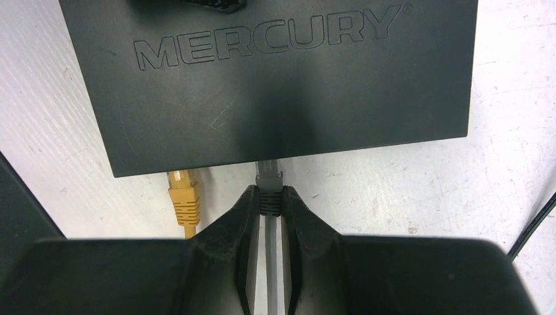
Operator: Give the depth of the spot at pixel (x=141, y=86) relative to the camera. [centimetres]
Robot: ~11.0 centimetres
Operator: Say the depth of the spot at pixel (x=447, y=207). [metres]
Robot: ~0.159 metres
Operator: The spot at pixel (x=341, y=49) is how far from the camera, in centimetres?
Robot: ~11.0 centimetres
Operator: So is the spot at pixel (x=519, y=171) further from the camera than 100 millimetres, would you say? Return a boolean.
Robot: true
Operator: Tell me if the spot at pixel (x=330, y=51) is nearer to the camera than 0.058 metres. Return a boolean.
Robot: false
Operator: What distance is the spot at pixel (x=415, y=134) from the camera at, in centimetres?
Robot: ~12.2 centimetres
